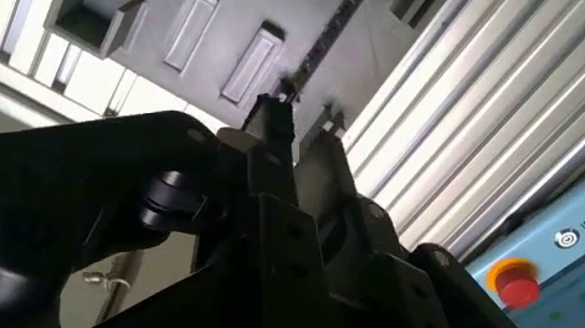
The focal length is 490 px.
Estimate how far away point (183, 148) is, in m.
0.10
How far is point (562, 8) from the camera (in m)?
0.31
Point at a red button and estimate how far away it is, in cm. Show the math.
Pixel: (518, 287)
Edge pixels: (511, 267), (524, 306)
Apparent size = √((524 - 511)² + (306 - 267)²) = 41 px
True size ≈ 3.0 cm
Depth = focal length · true size / apparent size = 490 · 3.0 / 41 = 35.9 cm
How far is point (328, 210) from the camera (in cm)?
12.6
